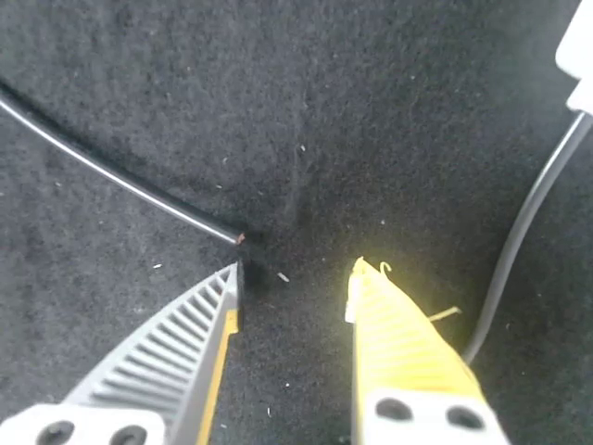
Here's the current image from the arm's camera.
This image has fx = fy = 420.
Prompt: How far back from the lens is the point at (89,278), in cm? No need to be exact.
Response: 12

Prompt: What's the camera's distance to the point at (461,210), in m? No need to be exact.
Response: 0.12

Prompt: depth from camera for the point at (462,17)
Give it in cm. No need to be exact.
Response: 11

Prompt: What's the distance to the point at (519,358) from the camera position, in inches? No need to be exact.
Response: 5

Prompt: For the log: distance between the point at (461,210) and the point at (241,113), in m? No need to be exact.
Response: 0.07

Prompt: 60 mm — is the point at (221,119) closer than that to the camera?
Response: No

